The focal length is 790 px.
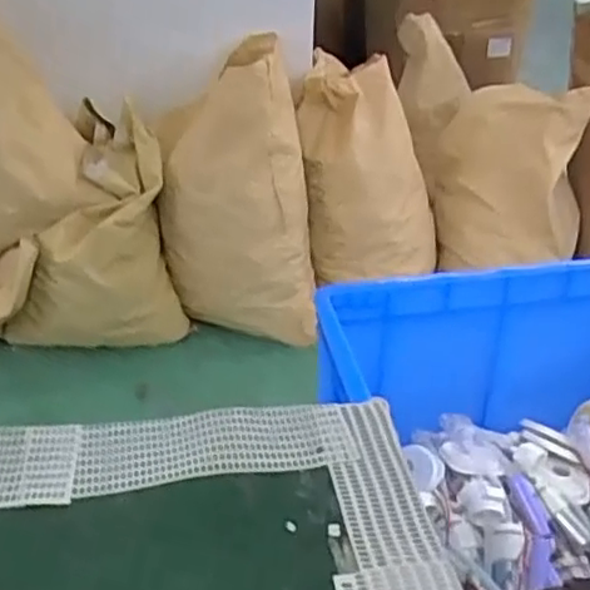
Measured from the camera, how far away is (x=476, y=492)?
2.086 ft

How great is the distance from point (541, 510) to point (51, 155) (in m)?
1.283

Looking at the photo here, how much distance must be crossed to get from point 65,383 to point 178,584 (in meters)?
1.318

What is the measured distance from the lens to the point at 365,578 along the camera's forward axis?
414 mm

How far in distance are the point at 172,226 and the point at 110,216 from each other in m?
0.166

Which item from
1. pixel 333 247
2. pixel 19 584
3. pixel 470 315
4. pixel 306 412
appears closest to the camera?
pixel 19 584

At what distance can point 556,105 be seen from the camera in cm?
167.2

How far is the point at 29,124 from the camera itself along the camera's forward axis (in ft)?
5.289

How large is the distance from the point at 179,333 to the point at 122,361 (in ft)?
0.528

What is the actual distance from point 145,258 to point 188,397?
325mm

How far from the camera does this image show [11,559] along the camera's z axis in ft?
1.377

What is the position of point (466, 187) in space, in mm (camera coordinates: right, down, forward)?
(385, -243, 1803)

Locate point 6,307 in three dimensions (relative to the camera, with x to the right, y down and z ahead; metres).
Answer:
(-0.629, 0.027, 1.683)

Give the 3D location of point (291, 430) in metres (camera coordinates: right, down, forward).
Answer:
(-0.003, 0.087, 0.507)

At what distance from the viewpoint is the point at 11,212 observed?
166.7 cm

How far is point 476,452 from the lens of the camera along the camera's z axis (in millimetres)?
684

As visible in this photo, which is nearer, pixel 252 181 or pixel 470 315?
pixel 470 315

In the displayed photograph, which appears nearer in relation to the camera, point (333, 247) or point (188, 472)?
point (188, 472)

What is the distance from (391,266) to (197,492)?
4.606 ft

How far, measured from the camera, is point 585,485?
2.207ft

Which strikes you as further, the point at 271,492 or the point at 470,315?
the point at 470,315

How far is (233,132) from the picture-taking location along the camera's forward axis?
5.007 feet

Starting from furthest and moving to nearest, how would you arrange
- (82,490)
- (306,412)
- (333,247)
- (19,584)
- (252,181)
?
(333,247) > (252,181) > (306,412) > (82,490) > (19,584)
